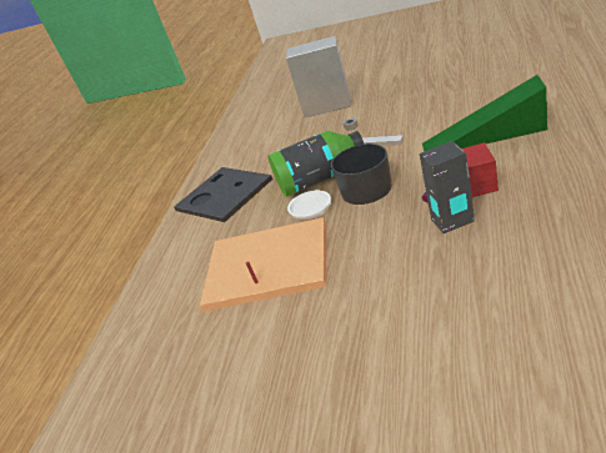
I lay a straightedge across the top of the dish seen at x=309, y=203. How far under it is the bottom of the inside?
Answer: roughly 0.7 cm
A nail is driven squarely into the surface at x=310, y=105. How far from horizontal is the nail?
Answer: roughly 0 deg
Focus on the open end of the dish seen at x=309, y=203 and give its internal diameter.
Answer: roughly 5.2 cm
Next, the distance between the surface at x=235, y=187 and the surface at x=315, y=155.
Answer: roughly 14.2 cm
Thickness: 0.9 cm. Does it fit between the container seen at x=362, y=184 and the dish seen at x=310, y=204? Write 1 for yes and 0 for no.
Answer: 1
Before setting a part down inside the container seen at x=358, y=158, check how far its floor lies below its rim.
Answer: roughly 4.5 cm
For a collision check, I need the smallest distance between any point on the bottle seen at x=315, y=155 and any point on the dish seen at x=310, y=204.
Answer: roughly 0.8 cm
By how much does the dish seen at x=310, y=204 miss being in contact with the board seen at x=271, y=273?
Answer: roughly 1.3 cm
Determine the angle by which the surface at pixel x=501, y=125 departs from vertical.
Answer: roughly 0 deg
